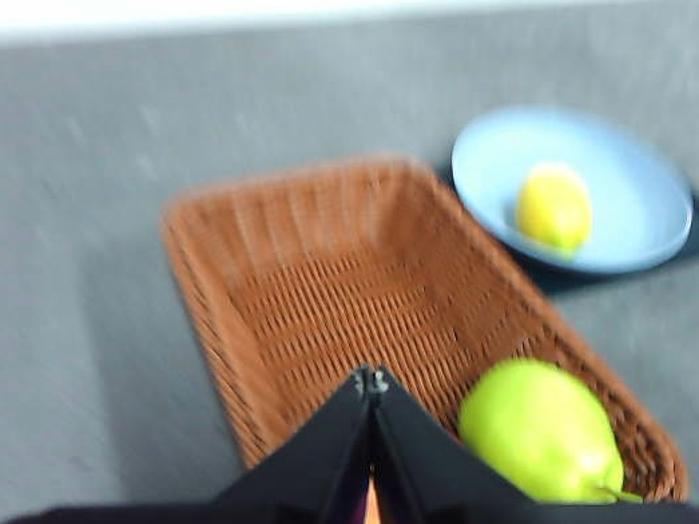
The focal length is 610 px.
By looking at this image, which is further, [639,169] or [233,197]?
[639,169]

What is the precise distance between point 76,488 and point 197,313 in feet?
0.359

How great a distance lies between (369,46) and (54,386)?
1.796ft

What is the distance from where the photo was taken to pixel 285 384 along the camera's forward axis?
37.2 centimetres

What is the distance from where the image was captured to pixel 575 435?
27.2 centimetres

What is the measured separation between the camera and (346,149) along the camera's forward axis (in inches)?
23.09

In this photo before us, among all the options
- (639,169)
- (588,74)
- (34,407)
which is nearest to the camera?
(34,407)

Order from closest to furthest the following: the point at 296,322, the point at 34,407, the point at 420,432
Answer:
the point at 420,432, the point at 34,407, the point at 296,322

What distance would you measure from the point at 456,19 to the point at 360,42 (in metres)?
0.161

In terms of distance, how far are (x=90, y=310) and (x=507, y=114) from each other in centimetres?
46.7

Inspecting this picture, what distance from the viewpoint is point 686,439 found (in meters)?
0.377

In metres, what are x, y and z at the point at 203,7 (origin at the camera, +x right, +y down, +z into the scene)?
(-0.172, -0.302, 0.731)

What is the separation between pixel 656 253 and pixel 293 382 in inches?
11.96

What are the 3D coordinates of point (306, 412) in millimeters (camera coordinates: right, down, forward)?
(-25, 89, 359)

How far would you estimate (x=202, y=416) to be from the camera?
0.362 m

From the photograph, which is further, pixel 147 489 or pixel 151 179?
pixel 151 179

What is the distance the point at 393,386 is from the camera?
0.388 ft

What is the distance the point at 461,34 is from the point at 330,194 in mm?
461

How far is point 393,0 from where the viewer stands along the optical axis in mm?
819

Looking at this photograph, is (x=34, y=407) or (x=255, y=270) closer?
(x=34, y=407)

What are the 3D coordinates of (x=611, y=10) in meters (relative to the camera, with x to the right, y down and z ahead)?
(0.392, -0.378, 0.902)

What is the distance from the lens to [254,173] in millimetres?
544

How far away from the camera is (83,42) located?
27.03 inches
